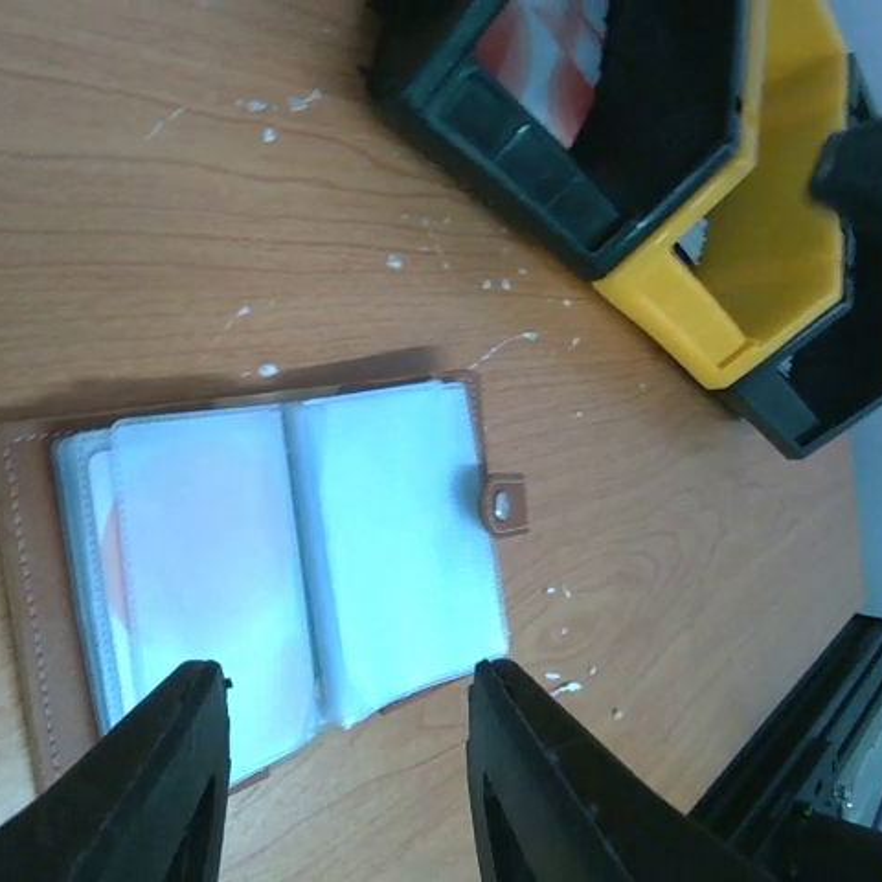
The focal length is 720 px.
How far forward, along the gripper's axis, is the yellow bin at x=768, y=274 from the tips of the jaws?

27.7 cm

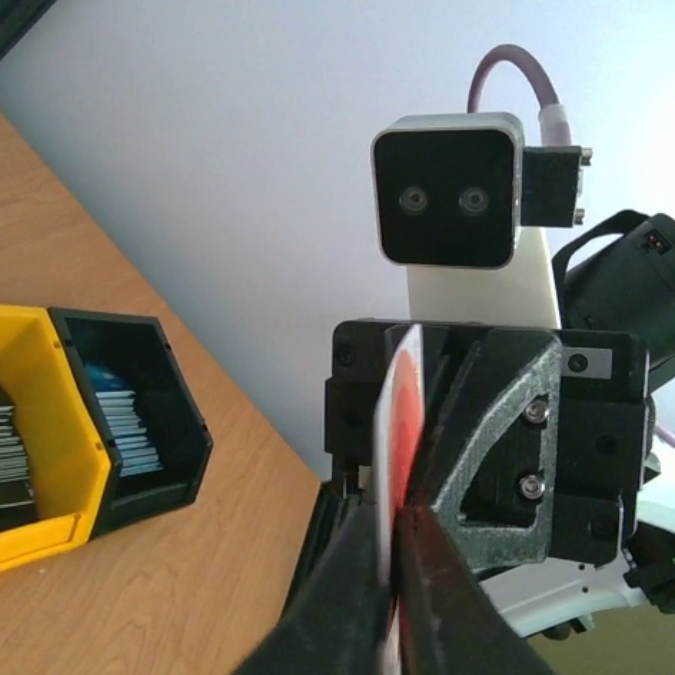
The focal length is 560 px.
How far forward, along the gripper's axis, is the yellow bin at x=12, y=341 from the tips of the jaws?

31.9 cm

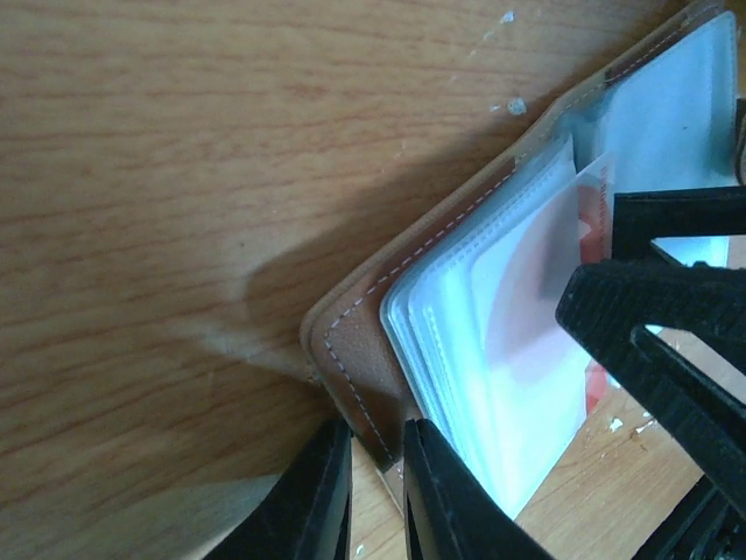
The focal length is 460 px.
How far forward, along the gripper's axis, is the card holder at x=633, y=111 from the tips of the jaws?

5.2 cm

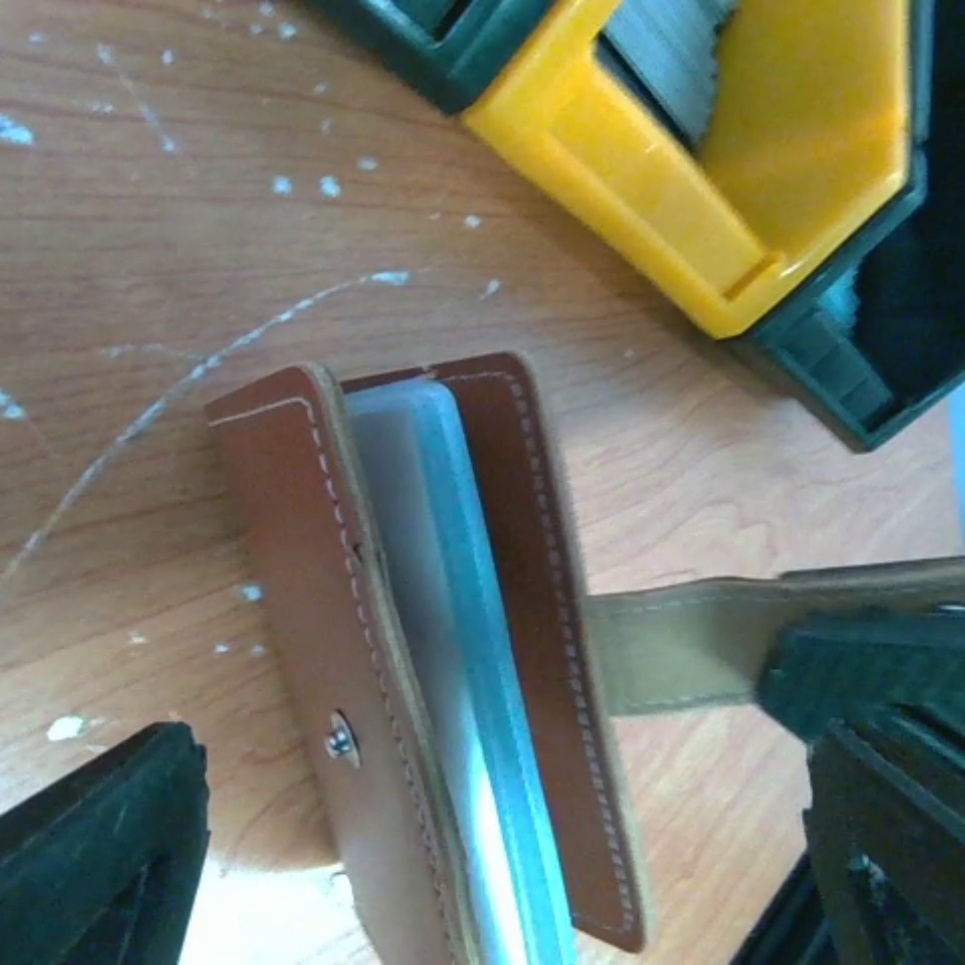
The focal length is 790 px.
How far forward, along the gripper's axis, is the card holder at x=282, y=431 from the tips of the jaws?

4.7 cm

